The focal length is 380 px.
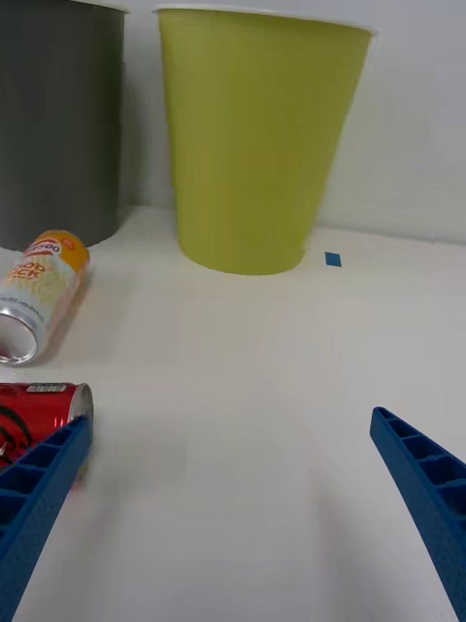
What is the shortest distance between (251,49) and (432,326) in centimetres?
29.3

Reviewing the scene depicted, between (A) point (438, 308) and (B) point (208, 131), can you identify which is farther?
(A) point (438, 308)

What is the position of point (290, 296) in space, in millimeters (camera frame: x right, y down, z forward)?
(61, -15, 392)

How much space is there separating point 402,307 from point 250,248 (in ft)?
0.55

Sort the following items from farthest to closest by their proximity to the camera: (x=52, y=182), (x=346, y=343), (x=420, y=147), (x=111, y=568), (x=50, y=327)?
(x=420, y=147), (x=52, y=182), (x=346, y=343), (x=50, y=327), (x=111, y=568)

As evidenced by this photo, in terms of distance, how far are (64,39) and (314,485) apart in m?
0.39

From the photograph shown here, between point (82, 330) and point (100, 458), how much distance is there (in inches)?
4.99

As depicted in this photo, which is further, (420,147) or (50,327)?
(420,147)

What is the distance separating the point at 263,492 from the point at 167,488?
55 millimetres

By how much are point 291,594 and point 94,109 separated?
41.4 centimetres

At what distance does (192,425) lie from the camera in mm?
250

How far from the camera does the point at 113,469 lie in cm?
21.9

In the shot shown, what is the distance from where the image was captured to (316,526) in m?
0.20

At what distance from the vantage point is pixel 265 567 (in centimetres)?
18.5

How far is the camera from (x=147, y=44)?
0.44m

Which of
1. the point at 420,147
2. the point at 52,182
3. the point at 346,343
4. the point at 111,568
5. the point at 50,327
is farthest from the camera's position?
the point at 420,147

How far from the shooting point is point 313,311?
1.226 ft

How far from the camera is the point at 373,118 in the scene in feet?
1.53

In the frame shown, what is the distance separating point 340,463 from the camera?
23.6 centimetres

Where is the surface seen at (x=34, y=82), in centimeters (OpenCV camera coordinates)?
(-16.8, -19.5, 32.0)

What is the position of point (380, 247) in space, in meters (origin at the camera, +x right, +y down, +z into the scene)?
(0.202, -0.088, 0.516)

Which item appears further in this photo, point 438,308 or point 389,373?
point 438,308

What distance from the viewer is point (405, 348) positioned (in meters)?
0.34
